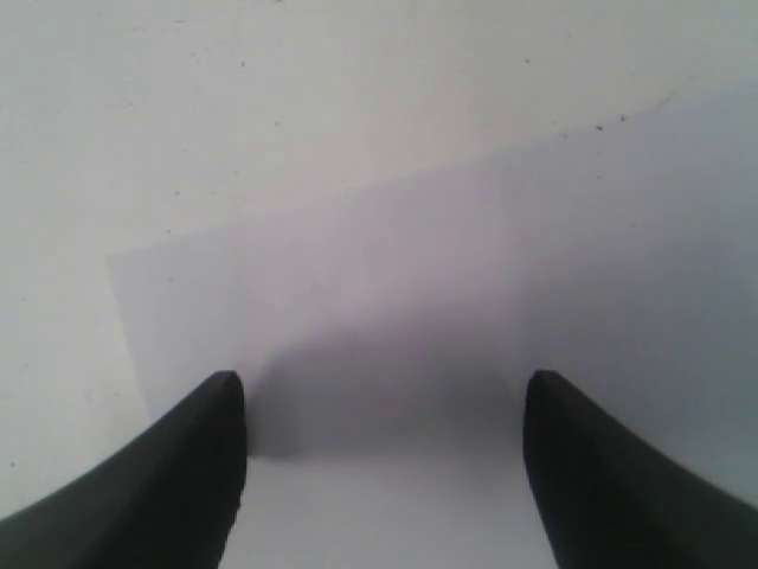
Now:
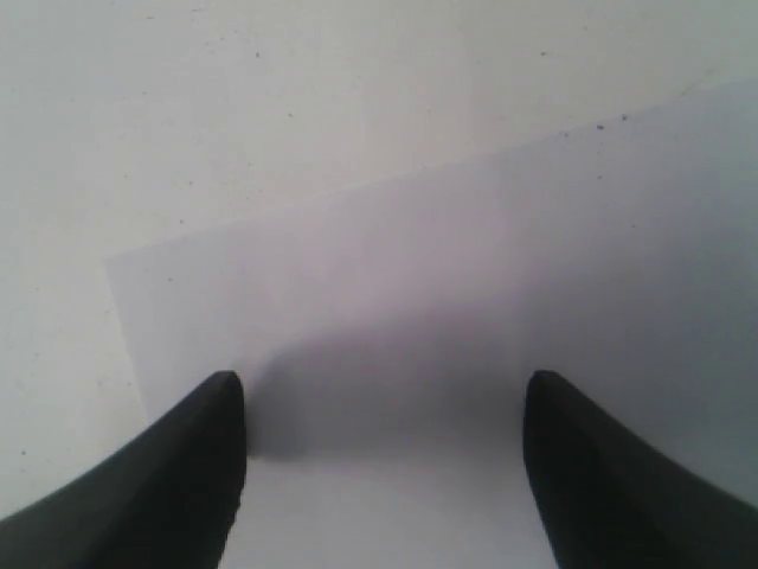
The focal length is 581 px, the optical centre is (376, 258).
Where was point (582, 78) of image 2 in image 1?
[571, 81]
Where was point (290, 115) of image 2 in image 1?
[277, 123]
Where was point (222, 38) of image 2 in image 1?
[207, 47]
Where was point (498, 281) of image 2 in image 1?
[488, 288]
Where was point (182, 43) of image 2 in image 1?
[168, 52]
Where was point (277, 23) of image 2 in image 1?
[263, 31]
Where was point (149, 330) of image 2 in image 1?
[137, 341]
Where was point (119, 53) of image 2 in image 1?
[104, 64]
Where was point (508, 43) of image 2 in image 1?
[496, 47]
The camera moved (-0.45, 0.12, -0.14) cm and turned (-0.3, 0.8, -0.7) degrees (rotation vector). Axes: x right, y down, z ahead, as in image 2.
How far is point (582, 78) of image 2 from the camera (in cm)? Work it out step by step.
Same point in image 1: (571, 81)
Lens distortion: small
With the camera's turn undone = (571, 81) rotated by (0.3, -0.8, 0.7) degrees = (564, 81)
Shift in x = 564 - 582 = -18 px
Pixels from centre = 564 - 376 = 188 px
Depth = (focal length * move right - pixels from centre * move ahead) / shift = (581 * (-0.45) - 188 * (-0.14)) / (-18) = (-261.45 - (-26.32)) / (-18) = -235.13 / (-18) = 13.1 cm
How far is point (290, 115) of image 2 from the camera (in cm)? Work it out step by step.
Same point in image 1: (277, 123)
Lens distortion: small
With the camera's turn undone = (277, 123) rotated by (0.3, -0.8, 0.7) degrees = (270, 118)
Shift in x = 270 - 290 = -20 px
Pixels from centre = 270 - 376 = -106 px
Depth = (focal length * move right - pixels from centre * move ahead) / shift = (581 * (-0.45) - (-106) * (-0.14)) / (-20) = (-261.45 - 14.84) / (-20) = -276.29 / (-20) = 13.8 cm
